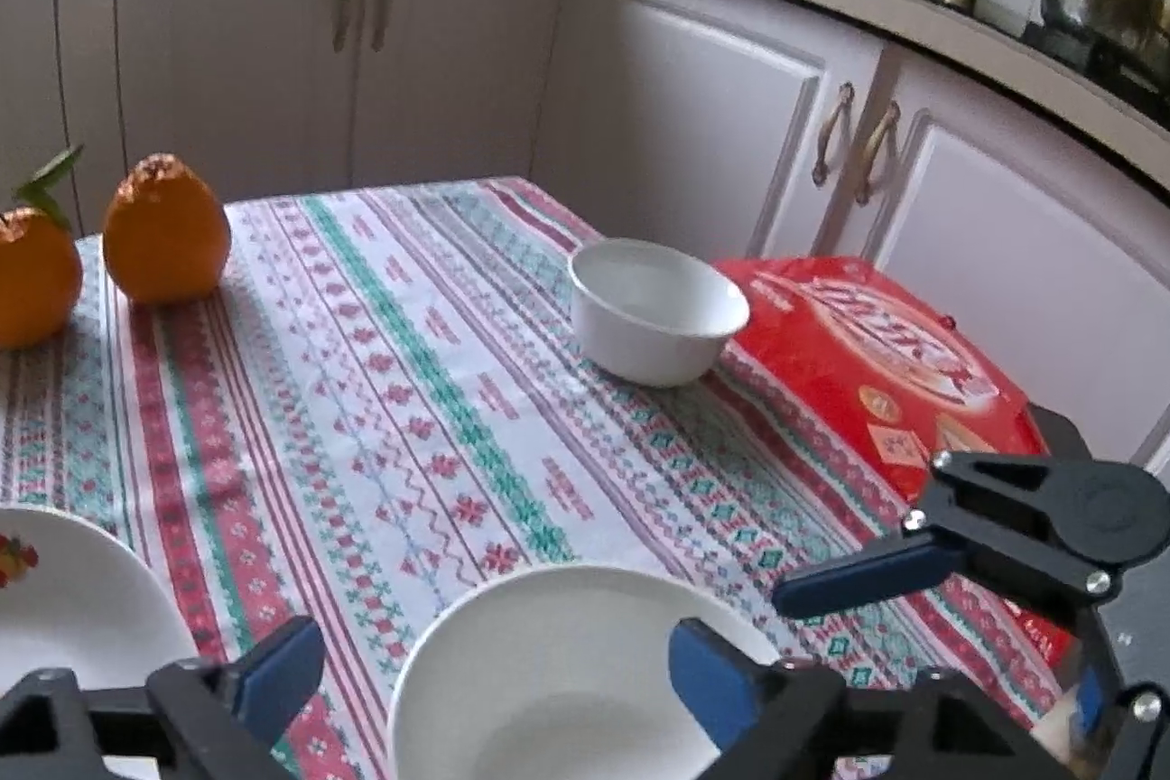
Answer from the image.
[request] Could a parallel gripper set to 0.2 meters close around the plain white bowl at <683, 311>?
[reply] yes
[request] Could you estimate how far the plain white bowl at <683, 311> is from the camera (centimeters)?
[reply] 40.4 centimeters
